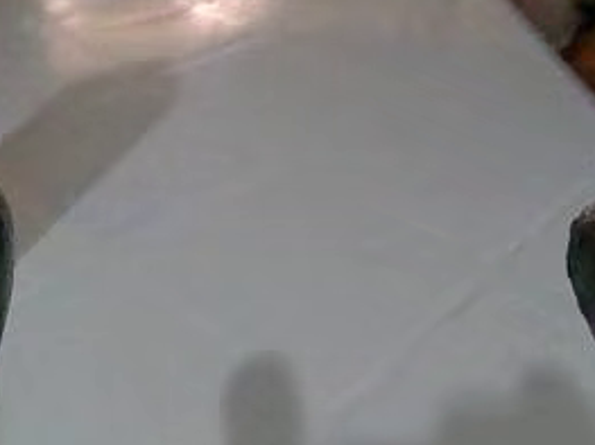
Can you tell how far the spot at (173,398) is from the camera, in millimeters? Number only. 285
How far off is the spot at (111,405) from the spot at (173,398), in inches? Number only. 0.7
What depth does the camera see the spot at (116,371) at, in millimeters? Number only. 294
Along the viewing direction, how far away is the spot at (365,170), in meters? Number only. 0.430
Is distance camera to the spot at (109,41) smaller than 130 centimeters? Yep.
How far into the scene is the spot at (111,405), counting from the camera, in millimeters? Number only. 280
